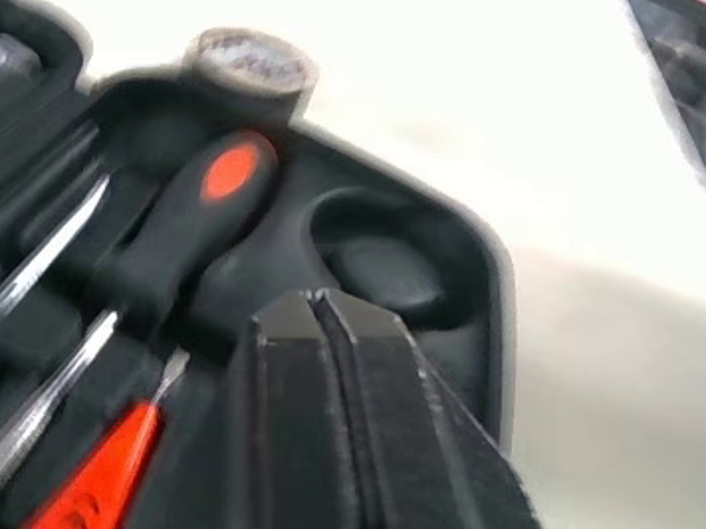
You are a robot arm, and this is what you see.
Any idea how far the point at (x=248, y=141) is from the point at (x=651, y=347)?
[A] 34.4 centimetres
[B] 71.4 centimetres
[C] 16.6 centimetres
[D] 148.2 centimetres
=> C
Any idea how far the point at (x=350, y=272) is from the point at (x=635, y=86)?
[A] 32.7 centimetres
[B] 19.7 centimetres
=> A
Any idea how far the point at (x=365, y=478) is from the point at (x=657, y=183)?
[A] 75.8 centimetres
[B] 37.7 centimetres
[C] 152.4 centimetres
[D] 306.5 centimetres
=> B
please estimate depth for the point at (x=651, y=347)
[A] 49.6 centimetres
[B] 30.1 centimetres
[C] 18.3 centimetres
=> B
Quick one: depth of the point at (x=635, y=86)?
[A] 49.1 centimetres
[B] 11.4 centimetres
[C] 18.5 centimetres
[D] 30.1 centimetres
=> A
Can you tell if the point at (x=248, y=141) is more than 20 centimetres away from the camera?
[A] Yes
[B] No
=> A
